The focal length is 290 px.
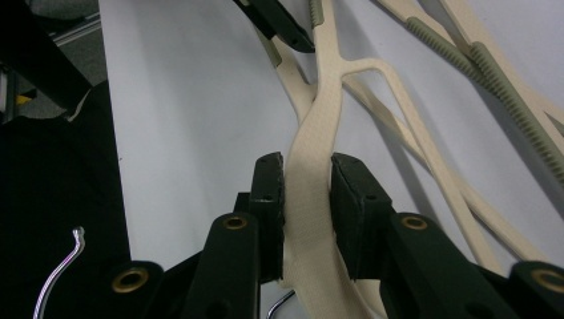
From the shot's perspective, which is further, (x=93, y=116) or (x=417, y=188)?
(x=93, y=116)

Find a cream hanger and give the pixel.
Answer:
(313, 185)

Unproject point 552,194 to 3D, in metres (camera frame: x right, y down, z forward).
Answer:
(0.118, 0.015, 0.125)

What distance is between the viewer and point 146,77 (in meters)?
0.185

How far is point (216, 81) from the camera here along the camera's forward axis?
17.5cm

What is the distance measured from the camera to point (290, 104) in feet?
0.530

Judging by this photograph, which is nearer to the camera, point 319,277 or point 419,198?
point 319,277

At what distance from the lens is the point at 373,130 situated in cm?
14.8

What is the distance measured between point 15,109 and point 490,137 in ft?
5.353

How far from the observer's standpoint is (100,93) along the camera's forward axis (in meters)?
0.295

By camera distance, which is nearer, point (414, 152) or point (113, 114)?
point (414, 152)

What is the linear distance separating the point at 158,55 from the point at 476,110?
189 mm

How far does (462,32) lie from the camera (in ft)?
0.512

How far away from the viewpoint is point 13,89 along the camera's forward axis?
48.75 inches

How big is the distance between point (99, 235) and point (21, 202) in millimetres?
66

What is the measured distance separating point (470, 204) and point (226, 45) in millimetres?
160

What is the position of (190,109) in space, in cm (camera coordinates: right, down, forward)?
(-5.4, -2.9, 17.2)

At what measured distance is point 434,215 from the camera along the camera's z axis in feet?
0.427
